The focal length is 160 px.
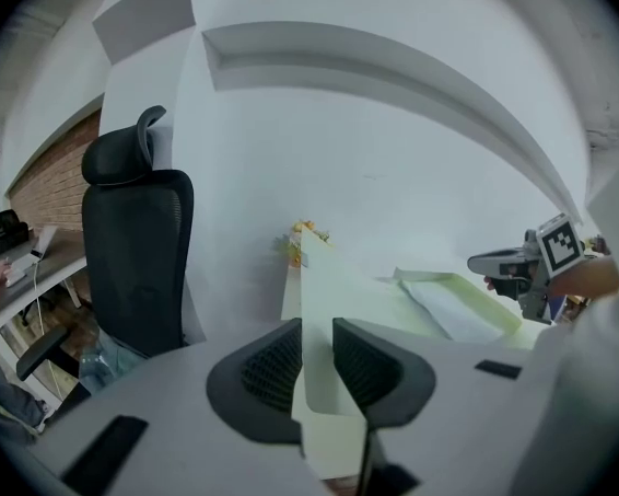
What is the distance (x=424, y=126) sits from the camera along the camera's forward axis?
0.467 metres

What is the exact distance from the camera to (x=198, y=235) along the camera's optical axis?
49.5 centimetres

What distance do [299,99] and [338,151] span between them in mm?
226

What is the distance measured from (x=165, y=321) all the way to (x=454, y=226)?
1097 millimetres

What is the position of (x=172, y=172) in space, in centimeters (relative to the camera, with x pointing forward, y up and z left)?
(24.2, 14.0, 26.1)

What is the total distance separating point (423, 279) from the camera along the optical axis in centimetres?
39.6

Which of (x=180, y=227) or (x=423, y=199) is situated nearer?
(x=180, y=227)

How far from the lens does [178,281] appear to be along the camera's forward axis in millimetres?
260

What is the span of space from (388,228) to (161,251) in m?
0.705

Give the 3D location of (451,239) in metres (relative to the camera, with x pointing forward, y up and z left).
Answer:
(0.657, 0.036, -0.689)

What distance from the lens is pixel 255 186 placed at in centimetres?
53.5

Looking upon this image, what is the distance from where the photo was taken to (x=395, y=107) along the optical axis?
17.43 inches

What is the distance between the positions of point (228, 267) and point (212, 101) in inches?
24.87

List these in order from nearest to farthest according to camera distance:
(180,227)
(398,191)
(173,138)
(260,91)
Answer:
(180,227) → (173,138) → (260,91) → (398,191)

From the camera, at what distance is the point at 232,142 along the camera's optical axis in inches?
18.57

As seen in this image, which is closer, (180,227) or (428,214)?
(180,227)

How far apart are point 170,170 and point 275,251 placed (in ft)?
1.442

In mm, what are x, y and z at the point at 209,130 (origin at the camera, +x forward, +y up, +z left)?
(435, 394, 342)

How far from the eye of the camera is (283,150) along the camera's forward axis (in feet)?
1.623

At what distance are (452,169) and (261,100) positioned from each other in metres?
0.799

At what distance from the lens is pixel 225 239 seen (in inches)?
23.57

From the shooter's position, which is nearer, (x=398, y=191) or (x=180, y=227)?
(x=180, y=227)

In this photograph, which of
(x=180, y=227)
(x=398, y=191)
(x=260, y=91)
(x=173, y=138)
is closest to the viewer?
(x=180, y=227)
